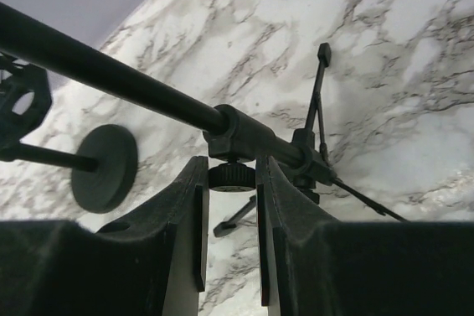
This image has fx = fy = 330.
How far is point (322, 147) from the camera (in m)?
0.269
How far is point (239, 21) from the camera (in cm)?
36.8
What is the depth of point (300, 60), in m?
0.315
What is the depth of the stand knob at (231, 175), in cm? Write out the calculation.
Actual size ≈ 1.2 cm
Edge pixels: (231, 163), (231, 191)
Size in pixels = 191 - 163 = 28 px
Distance = focal length × actual size / size in pixels = 330 × 1.2 / 28 = 14.1 cm
